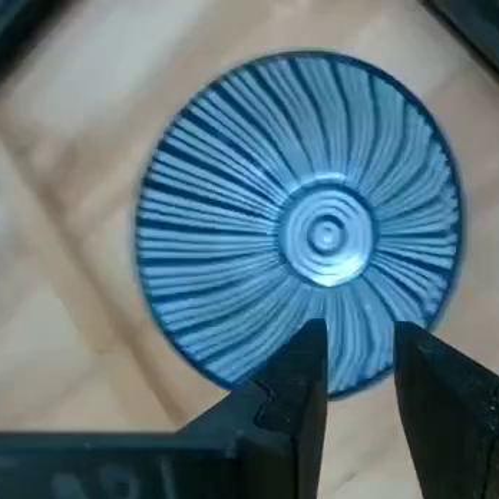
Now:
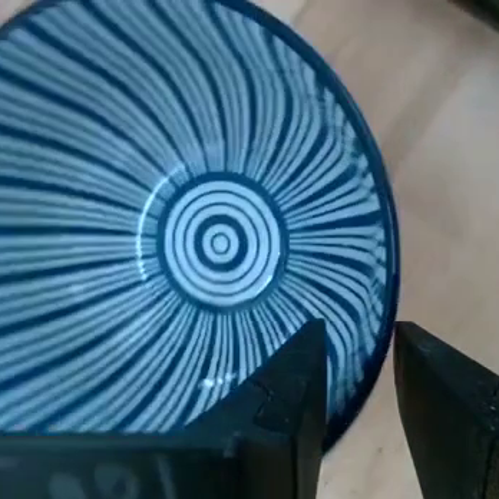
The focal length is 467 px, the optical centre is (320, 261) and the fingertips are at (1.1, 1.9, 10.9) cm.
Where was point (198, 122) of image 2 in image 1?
[333, 148]
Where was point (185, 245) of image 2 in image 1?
[297, 229]
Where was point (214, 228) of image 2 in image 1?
[326, 223]
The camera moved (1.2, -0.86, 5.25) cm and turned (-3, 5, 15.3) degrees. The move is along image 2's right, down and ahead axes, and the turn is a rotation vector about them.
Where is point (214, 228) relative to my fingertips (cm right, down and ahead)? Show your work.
Same point in image 1: (326, 223)
Lens distortion: small
Corrected for the turn = (326, 223) rotated by (3, -5, -15.3) degrees = (272, 204)
Disparity in x = 272 - 214 = 58 px
Pixels from centre = 272 - 320 = -48 px
Depth = (focal length * move right - pixels from centre * move ahead) / disparity = (467 * 1.2 - (-48) * 5.25) / 58 = (560.4 - (-252)) / 58 = 812.4 / 58 = 14.0 cm
Right of the camera = (x - centre x) * depth / focal length = (214 - 320) * 14.0 / 467 = -3.2 cm
Down from the camera = (y - centre y) * depth / focal length = (228 - 261) * 14.0 / 467 = -1.0 cm
Offset = (right, down, depth) - fingertips = (-3.2, -1.0, 14.0) - (1.1, 1.9, 10.9) = (-4.3, -2.9, 3.1) cm
Would the fingertips close on that exact spot? no
